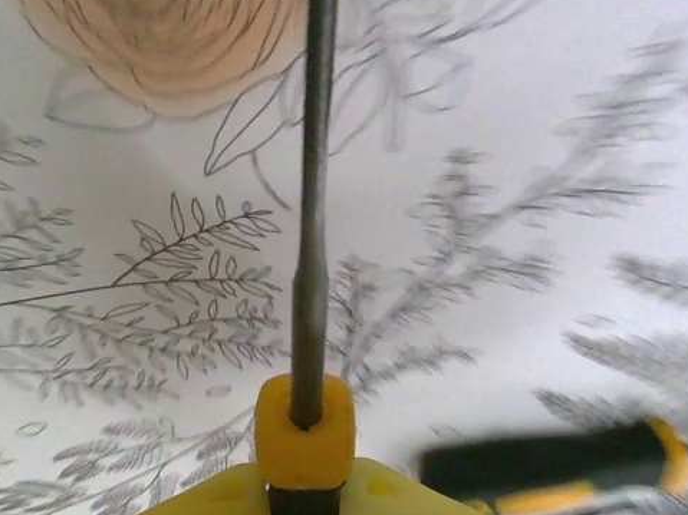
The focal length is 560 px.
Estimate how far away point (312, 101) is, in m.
0.08
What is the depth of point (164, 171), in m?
0.09
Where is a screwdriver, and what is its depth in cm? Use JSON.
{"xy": [516, 475], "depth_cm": 12.9}
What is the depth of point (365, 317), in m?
0.11
